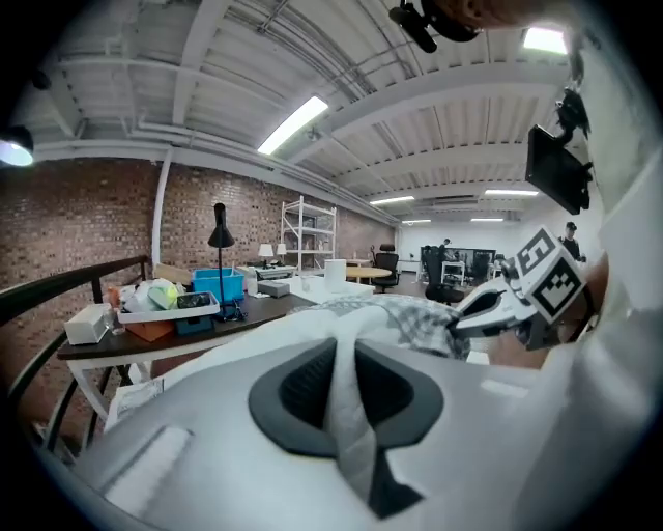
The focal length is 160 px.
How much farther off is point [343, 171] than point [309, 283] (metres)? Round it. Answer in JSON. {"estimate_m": 2.4}
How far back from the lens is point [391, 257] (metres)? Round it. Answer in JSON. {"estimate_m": 3.3}
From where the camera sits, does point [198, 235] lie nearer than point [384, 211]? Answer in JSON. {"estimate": true}
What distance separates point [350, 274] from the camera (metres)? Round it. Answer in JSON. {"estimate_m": 2.1}
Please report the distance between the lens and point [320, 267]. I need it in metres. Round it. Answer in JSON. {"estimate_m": 3.9}
